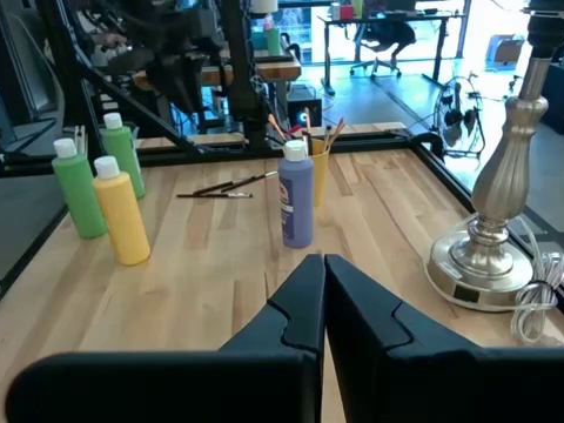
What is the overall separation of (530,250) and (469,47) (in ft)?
14.701

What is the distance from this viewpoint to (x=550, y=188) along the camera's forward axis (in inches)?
91.35

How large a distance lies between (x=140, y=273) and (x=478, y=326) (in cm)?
45.6

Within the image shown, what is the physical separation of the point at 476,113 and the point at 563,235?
1015mm

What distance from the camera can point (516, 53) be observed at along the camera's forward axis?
13.064 feet

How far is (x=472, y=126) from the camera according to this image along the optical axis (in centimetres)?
255.0

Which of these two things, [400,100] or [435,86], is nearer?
[400,100]

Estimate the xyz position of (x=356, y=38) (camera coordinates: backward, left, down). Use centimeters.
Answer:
(-409.0, -81.0, -187.2)

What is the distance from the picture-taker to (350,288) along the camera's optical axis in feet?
0.270

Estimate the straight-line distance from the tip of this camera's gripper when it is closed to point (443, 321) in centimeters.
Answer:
40.5

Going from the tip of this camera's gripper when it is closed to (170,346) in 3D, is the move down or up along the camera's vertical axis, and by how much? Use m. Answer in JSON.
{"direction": "down", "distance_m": 0.137}

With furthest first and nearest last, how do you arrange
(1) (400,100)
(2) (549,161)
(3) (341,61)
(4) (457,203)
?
(3) (341,61) → (1) (400,100) → (2) (549,161) → (4) (457,203)

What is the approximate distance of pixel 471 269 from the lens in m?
0.467

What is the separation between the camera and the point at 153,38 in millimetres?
487

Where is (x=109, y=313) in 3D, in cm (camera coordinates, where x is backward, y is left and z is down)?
(-49.6, 22.0, 13.0)

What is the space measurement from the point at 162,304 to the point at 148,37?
1.127ft

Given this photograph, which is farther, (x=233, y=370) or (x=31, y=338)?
(x=31, y=338)

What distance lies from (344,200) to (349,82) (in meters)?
4.057

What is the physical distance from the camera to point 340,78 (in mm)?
4609

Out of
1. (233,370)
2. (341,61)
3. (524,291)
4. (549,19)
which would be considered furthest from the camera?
(341,61)

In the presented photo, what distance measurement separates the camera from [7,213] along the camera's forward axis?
2192 millimetres

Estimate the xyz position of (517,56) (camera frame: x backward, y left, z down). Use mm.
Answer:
(-3999, -2540, -1664)

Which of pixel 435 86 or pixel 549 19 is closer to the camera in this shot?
pixel 549 19

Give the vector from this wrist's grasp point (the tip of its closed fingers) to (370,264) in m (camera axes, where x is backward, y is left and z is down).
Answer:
(-0.441, -0.115, 0.059)

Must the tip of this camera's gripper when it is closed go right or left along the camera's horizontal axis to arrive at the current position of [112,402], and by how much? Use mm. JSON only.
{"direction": "left", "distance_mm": 30}

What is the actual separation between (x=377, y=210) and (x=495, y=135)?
262.0cm

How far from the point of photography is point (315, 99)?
2.139 metres
